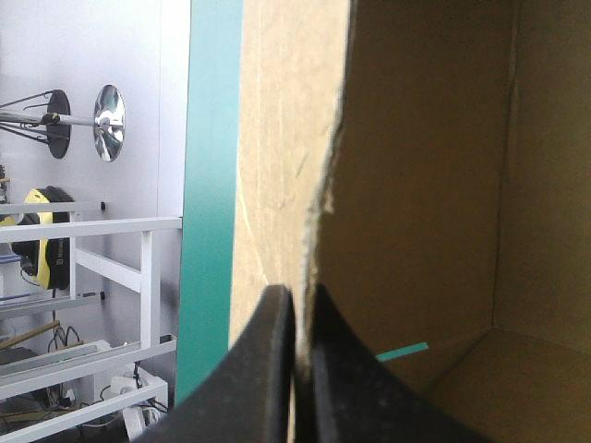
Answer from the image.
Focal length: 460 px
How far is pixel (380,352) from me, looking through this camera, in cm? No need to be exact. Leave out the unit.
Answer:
22
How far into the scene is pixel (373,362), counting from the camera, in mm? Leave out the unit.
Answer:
80
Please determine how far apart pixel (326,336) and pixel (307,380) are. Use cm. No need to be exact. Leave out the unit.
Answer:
1
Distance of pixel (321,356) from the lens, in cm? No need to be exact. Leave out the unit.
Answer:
8
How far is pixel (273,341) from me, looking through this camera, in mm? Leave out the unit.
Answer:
87
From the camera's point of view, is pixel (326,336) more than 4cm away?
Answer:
Yes.
